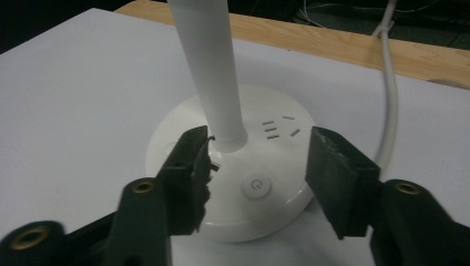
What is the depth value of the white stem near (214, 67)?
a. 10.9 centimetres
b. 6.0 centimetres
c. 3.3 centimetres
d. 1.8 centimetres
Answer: a. 10.9 centimetres
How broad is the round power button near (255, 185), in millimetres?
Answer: 17 millimetres.
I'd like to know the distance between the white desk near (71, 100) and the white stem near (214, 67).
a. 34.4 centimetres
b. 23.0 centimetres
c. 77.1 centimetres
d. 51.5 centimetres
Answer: b. 23.0 centimetres
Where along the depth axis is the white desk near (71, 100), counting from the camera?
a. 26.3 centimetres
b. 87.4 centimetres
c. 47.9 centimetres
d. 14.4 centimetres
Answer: a. 26.3 centimetres
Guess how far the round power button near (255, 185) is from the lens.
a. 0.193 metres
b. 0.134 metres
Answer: b. 0.134 metres
